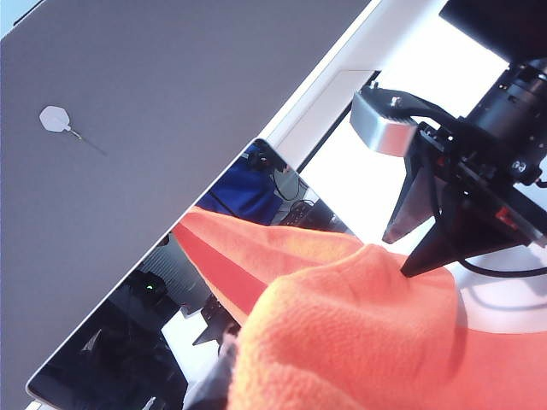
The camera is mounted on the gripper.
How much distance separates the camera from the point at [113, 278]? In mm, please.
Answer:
566 millimetres
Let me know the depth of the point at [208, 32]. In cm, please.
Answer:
55.5 centimetres
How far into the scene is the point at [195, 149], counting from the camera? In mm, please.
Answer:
590 millimetres
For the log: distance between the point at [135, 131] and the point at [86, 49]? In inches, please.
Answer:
4.4 inches
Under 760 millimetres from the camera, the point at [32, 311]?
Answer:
yep
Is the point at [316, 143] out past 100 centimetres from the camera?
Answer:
nope
